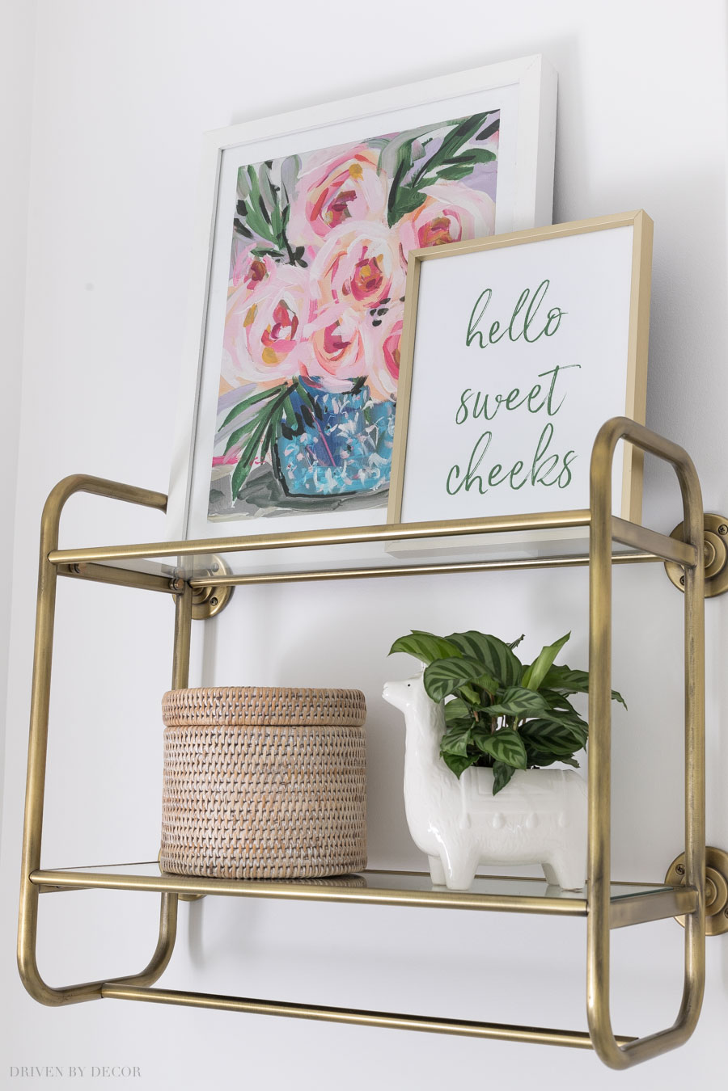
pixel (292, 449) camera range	1.64 m
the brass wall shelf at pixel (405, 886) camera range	1.43 m
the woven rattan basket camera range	1.47 m
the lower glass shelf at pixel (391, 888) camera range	1.38 m
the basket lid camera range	1.47 m
